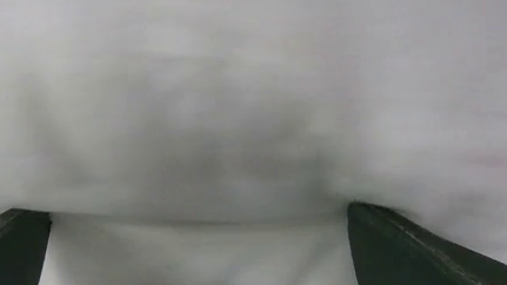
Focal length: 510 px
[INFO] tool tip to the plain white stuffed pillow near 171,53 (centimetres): 4.5
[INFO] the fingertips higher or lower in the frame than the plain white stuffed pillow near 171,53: lower
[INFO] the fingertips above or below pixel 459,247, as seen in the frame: above
